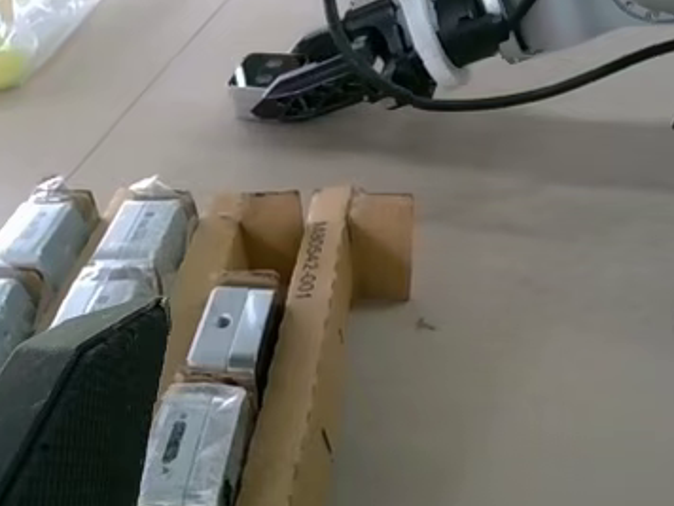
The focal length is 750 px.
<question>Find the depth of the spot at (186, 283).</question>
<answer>Around 27.5 cm.</answer>
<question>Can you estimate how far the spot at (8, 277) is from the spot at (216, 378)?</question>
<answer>Around 10.0 cm.</answer>
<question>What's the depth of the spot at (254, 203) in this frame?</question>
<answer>Around 29.8 cm.</answer>
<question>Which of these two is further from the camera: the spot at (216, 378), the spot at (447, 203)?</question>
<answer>The spot at (447, 203).</answer>
